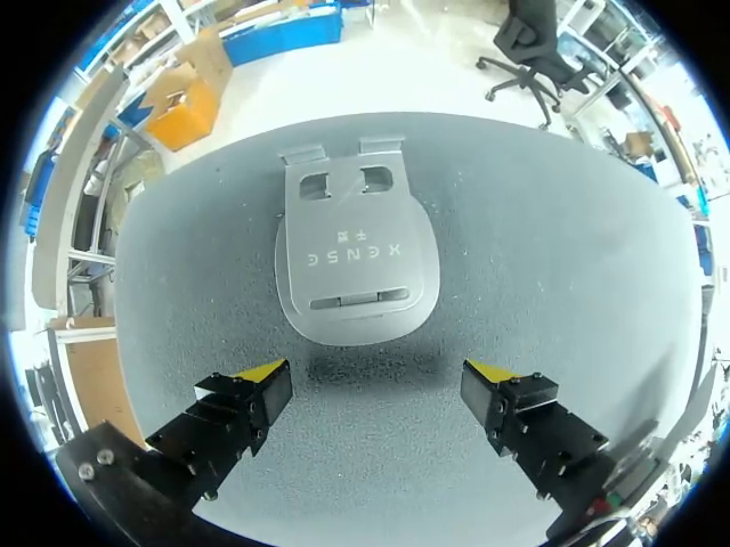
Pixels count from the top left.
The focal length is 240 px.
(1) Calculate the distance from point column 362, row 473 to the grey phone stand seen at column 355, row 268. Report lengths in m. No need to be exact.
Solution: 0.13
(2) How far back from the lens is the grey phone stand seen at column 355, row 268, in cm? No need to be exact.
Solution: 10
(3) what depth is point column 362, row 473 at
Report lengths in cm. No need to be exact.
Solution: 11
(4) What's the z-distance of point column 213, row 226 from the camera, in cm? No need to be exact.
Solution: 12
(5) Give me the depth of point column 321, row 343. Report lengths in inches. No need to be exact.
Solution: 5
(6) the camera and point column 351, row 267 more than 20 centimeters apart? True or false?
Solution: False.
